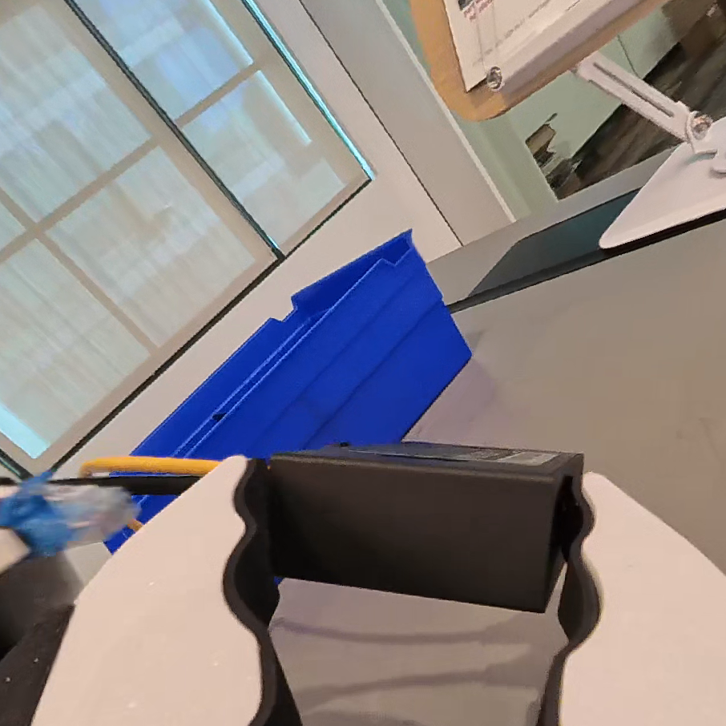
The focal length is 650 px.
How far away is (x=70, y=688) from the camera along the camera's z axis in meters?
0.072

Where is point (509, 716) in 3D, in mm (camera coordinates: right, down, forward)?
(50, 122, 196)

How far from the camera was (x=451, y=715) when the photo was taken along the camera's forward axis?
21.4 centimetres

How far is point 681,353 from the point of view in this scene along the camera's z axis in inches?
12.53

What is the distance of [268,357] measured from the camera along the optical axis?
638 millimetres

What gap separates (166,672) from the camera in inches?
2.88

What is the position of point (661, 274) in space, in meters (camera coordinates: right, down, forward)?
(0.185, -0.049, 0.408)

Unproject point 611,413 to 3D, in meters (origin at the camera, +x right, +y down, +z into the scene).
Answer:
(0.124, 0.028, 0.316)

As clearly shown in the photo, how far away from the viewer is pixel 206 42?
11.421 feet

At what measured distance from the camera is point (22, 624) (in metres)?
0.170

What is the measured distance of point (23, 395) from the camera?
2.794 metres

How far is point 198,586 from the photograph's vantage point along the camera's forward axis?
8.9 cm
